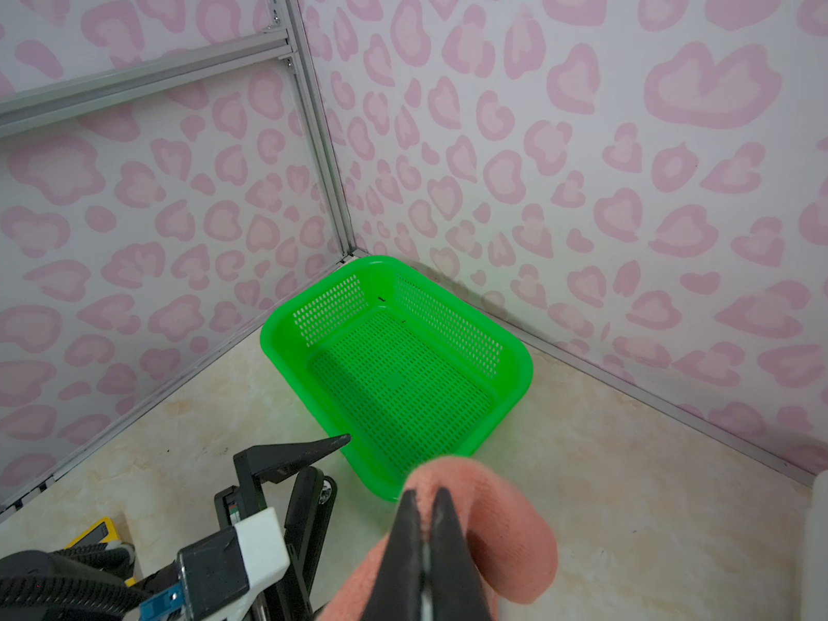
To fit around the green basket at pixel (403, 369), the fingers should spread 26 cm.
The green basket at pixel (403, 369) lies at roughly 57 cm from the camera.
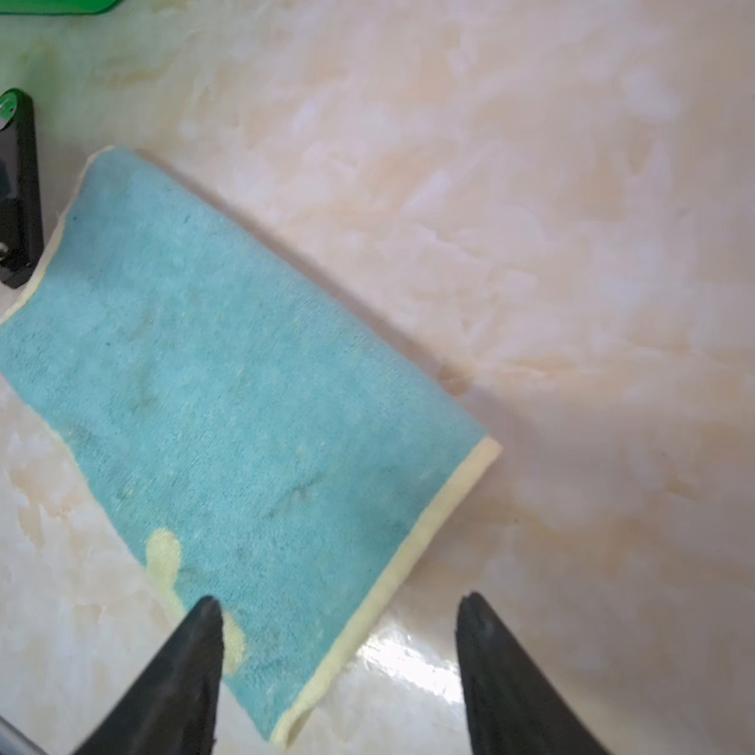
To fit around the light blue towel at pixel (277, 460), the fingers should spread 14 cm.
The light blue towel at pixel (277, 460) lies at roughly 17 cm from the camera.
